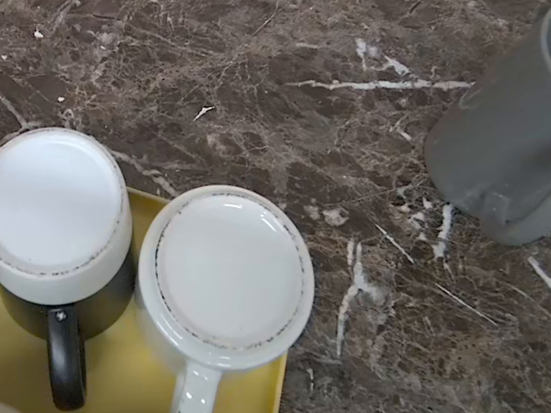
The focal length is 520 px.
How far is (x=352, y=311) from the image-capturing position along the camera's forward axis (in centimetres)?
35.1

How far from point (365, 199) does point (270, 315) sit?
15.7cm

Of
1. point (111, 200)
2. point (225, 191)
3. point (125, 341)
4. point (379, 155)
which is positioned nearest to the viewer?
point (111, 200)

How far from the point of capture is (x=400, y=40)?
44.1 cm

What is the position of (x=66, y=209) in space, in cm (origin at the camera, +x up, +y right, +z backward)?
(-0.2, -9.0, -21.2)

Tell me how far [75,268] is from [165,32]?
234 millimetres

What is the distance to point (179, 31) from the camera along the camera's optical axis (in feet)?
1.277

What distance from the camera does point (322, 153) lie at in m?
0.385

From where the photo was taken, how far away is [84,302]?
0.235m

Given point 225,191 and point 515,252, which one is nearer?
point 225,191

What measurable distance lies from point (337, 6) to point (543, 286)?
0.229 m

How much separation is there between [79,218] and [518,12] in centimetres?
40.7

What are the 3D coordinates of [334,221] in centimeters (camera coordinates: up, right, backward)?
(-0.8, 3.3, -36.9)

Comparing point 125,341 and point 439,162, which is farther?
point 439,162

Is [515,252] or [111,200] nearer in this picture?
[111,200]

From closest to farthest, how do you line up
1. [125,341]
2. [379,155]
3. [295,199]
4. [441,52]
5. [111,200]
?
[111,200], [125,341], [295,199], [379,155], [441,52]

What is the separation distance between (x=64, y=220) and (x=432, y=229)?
25.5 centimetres

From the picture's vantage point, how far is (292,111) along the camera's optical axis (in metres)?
0.391

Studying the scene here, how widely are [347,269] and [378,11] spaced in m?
0.204

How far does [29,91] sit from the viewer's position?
1.105 feet

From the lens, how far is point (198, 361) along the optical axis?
0.234 metres

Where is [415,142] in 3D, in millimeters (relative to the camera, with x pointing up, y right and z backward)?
(43, 90, -409)

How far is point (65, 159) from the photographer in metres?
0.219
